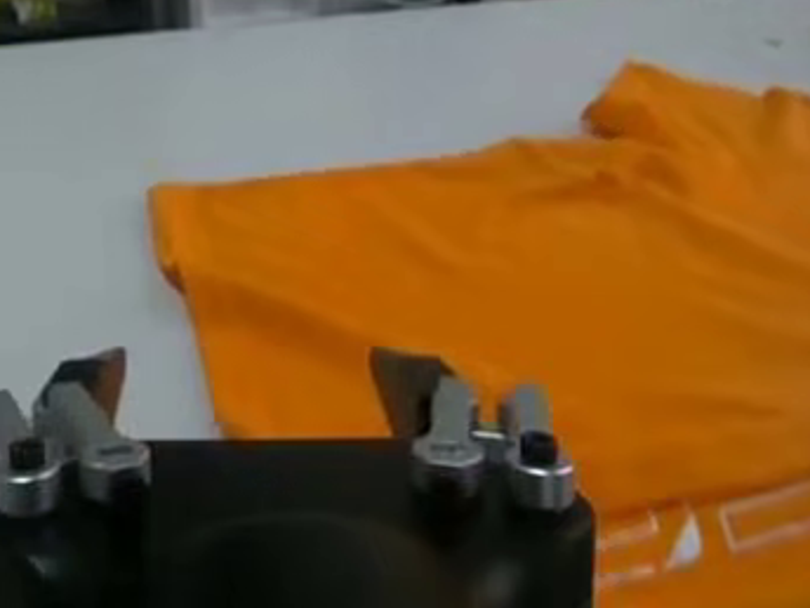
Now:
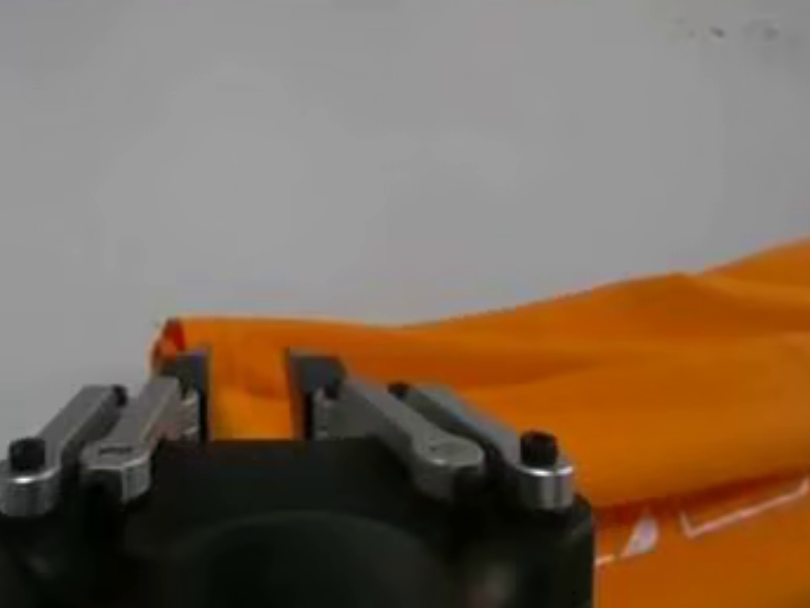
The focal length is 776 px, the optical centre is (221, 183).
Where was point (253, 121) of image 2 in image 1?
[306, 166]
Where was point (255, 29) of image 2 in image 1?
[306, 73]
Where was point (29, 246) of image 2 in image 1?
[105, 298]
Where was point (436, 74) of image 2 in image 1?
[484, 107]
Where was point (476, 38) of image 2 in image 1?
[523, 68]
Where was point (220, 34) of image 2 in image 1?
[272, 80]
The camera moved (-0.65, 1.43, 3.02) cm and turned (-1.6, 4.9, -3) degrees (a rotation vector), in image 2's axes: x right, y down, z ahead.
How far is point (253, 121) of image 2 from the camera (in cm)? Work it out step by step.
Match in image 1: (306, 166)
Lens distortion: small
Corrected for the turn = (306, 166) rotated by (1.6, -4.9, 3) degrees = (241, 147)
Parallax in y = 147 - 121 = 26 px
Pixels from centre = 147 - 183 = -36 px
Depth = (focal length · move down - pixels from centre · move ahead) / parallax = (776 · 1.43 - (-36) · 3.02) / 26 = (1109.68 - (-108.72)) / 26 = 1218.4 / 26 = 46.9 cm
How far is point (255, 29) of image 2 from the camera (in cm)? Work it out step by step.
Match in image 1: (306, 73)
Lens distortion: small
Corrected for the turn = (306, 73) rotated by (1.6, -4.9, 3) degrees = (246, 54)
Parallax in y = 54 - 29 = 25 px
Pixels from centre = 54 - 183 = -129 px
Depth = (focal length · move down - pixels from centre · move ahead) / parallax = (776 · 1.43 - (-129) · 3.02) / 25 = (1109.68 - (-389.58)) / 25 = 1499.26 / 25 = 60.0 cm
